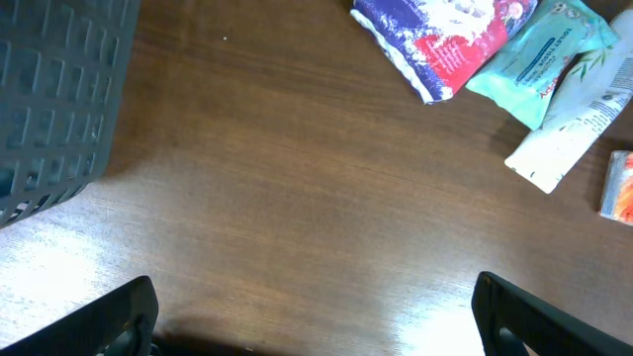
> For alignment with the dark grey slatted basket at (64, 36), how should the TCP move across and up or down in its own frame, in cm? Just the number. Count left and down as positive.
18.1, -6.4
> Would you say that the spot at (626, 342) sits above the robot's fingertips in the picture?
no
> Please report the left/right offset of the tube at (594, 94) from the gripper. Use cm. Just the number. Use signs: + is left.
-27.7
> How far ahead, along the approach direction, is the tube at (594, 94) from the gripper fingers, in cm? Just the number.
25.2
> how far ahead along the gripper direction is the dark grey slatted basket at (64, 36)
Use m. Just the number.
0.179
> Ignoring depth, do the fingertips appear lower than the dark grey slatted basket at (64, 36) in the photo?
yes
